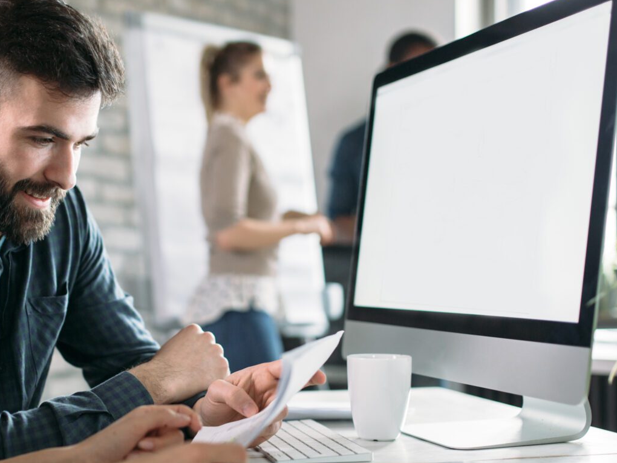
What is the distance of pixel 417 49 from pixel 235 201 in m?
0.86

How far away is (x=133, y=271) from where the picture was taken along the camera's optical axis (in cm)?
336

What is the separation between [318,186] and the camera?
13.7 ft

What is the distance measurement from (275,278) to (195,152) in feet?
2.54

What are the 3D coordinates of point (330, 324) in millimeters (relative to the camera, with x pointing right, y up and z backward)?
(77, -331, -2971)

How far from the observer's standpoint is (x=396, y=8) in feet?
13.0

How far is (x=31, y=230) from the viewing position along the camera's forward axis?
46.5 inches

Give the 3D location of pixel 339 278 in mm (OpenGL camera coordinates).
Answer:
(105, -163, -2873)

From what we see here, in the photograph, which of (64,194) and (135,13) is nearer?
(64,194)

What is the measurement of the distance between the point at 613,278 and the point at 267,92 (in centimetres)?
127

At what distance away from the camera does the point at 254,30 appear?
4091 mm

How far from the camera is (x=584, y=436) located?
1.03 m

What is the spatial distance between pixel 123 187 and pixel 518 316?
2636mm

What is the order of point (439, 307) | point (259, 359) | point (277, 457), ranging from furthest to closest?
point (259, 359), point (439, 307), point (277, 457)

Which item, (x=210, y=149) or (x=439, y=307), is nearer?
(x=439, y=307)

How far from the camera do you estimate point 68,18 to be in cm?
125

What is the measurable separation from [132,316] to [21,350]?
239 mm

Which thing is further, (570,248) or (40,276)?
(40,276)

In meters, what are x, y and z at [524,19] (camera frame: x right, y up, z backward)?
(0.25, 0.25, -1.01)

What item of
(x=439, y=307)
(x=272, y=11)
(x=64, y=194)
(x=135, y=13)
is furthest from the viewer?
(x=272, y=11)

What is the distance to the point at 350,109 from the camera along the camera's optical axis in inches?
159

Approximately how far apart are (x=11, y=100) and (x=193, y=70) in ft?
6.96

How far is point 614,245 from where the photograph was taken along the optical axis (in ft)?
11.2
